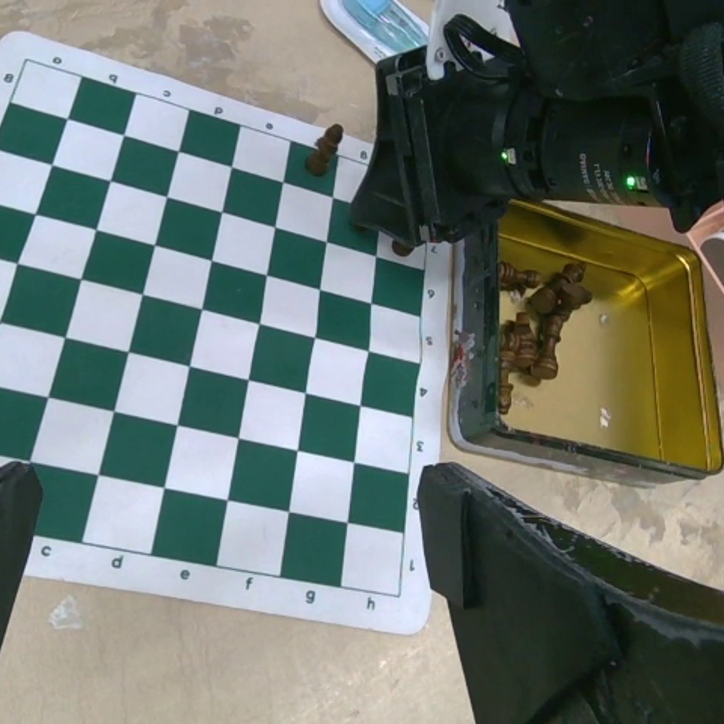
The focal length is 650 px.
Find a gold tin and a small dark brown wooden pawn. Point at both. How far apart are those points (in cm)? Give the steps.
Gold tin: at (619, 423), depth: about 46.3 cm
Small dark brown wooden pawn: at (325, 147), depth: about 43.4 cm
Offset in the image plane: about 28.4 cm
Depth offset = 46.3 - 43.4 = 2.9 cm
Straight-line distance = sqrt(offset in the image plane^2 + depth offset^2) = sqrt(28.4^2 + 2.9^2) = 28.5 cm
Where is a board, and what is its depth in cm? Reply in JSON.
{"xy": [160, 335], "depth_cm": 39.1}
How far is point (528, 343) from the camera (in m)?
0.443
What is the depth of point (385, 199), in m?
0.389
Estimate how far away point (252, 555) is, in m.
0.366
